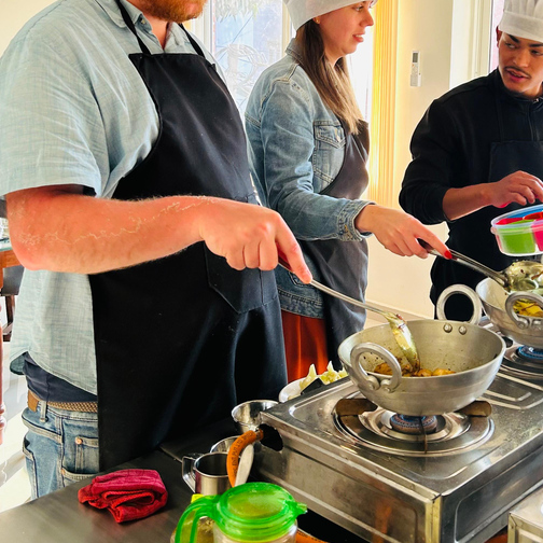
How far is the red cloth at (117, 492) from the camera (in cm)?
111.5
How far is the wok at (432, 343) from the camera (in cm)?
103.8
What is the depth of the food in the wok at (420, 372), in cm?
113.2
